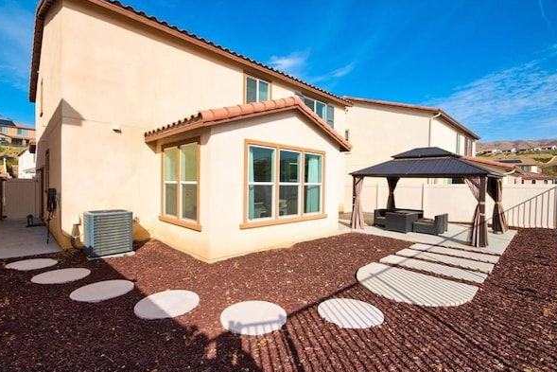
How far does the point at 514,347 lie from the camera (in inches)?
120

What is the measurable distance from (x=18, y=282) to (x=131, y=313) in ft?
8.83

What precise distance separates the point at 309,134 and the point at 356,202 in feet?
13.3

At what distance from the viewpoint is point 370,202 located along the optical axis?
16499mm

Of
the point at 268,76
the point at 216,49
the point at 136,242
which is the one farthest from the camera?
the point at 268,76

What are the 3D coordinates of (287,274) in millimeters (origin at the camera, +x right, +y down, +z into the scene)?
(167, 1731, 5386)

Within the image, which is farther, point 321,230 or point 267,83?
point 267,83

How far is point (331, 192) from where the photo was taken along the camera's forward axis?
30.1 ft

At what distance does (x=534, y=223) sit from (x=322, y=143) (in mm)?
10172

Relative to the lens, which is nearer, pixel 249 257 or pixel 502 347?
pixel 502 347

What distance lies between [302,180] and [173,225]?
3777mm

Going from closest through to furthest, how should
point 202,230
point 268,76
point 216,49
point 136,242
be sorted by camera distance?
point 202,230, point 136,242, point 216,49, point 268,76

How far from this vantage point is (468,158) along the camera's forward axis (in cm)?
1230

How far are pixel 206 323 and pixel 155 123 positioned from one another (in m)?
6.51

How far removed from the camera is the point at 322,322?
3.56 metres

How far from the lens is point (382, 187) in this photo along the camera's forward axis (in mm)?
15826

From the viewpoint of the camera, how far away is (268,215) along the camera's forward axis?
284 inches

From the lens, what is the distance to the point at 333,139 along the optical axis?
29.6 feet

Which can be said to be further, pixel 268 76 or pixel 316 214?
pixel 268 76

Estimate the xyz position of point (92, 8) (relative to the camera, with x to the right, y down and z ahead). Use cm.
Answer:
(-476, -452, 697)

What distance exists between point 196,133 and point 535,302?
6953mm

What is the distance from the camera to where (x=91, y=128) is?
6.98 meters

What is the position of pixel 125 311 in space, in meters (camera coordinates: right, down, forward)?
(-2.11, 1.73, 3.74)
